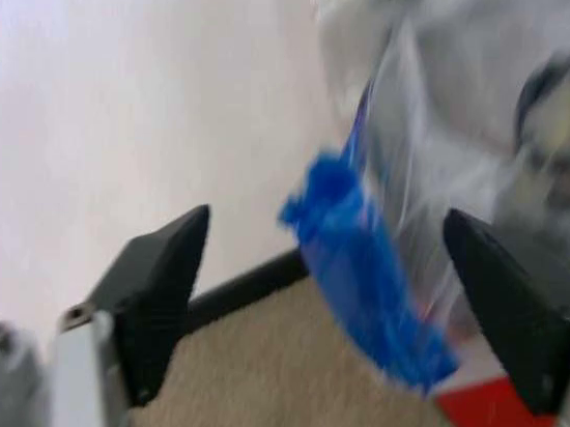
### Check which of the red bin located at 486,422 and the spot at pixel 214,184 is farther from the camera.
spot at pixel 214,184

